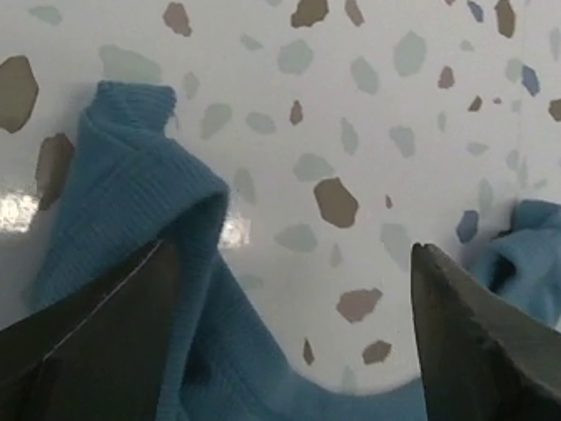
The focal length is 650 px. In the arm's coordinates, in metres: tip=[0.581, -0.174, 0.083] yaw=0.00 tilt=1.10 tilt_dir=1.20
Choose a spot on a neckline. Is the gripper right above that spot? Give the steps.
Neckline: pixel (286, 413)
Going straight down, the gripper lands at: (218, 253)
Gap right in the image: about 0.037 m
Gap up in the image: about -0.052 m
Image right, in the arm's axes = (cos(yaw), sin(yaw)) = (cos(0.00), sin(0.00)) = (1.000, 0.000)
Image up, in the arm's axes = (-sin(yaw), cos(yaw)) = (0.000, 1.000)
Move = gap right * image right + gap up * image up = 0.037 * (1.000, 0.000) + (-0.052) * (0.000, 1.000) = (0.037, -0.052) m
Goal = tip + move = (0.581, -0.174) + (0.037, -0.052) = (0.618, -0.226) m
Length of the move = sqrt(0.037^2 + (-0.052)^2) = 0.064 m
Lined up (within 0.02 m)? 0.064 >= 0.02, so no
